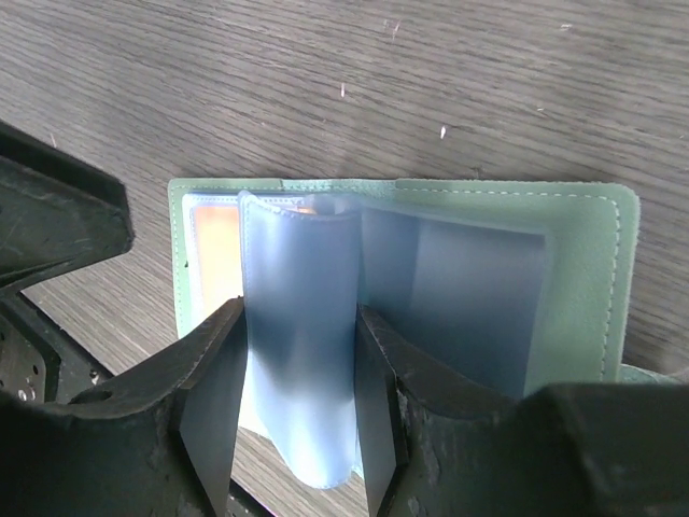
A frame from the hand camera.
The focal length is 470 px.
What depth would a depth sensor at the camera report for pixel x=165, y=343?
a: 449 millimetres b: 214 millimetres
b: 214 millimetres
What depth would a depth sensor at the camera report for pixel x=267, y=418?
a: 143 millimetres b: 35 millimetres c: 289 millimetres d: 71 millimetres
a: 143 millimetres
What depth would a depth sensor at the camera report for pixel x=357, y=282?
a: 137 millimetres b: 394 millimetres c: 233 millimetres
a: 137 millimetres
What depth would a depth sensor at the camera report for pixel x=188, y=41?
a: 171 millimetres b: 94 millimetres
a: 171 millimetres
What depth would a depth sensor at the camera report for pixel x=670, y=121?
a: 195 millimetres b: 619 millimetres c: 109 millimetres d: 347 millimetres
c: 109 millimetres
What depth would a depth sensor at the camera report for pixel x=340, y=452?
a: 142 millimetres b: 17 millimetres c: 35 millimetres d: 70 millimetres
a: 142 millimetres
